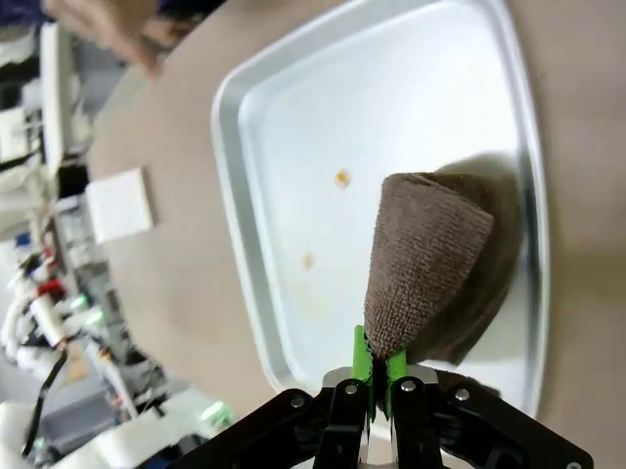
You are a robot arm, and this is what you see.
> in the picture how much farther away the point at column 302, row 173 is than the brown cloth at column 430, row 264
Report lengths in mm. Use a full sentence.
Depth-wise, the point at column 302, row 173 exceeds the brown cloth at column 430, row 264 by 191 millimetres.
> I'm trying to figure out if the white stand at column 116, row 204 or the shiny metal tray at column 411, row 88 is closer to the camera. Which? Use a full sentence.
Checking the white stand at column 116, row 204 against the shiny metal tray at column 411, row 88, the one with less depth is the shiny metal tray.
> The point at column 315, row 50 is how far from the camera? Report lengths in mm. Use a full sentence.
Seen from the camera, the point at column 315, row 50 lies at a depth of 265 millimetres.
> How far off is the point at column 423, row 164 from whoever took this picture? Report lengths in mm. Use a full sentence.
The point at column 423, row 164 sits 235 millimetres from the camera.
